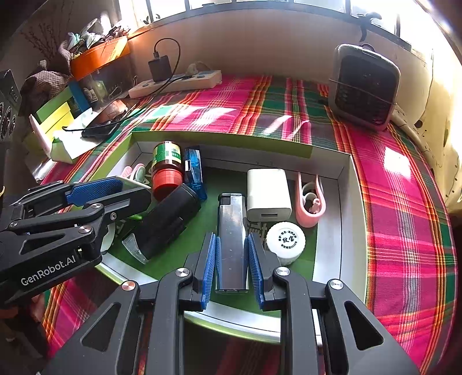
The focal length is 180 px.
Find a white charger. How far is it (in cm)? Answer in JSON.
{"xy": [269, 193], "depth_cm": 12.9}
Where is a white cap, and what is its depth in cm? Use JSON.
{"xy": [285, 238], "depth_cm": 10.9}
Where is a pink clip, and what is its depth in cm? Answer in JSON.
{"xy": [311, 198], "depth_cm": 13.4}
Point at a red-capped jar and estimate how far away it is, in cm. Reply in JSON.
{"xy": [167, 166], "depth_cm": 14.5}
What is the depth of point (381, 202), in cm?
13.6
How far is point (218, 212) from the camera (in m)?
0.135
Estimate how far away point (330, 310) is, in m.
0.053
